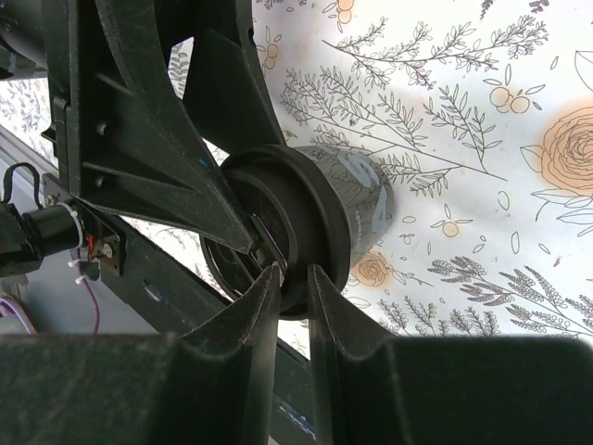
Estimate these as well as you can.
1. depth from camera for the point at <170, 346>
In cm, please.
3.3 cm
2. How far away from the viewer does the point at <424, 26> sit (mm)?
196 mm
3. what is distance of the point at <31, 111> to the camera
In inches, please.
19.9 in
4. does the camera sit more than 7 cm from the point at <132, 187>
Yes
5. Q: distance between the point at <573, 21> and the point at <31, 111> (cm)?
60.6 cm
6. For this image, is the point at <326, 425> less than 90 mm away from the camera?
Yes
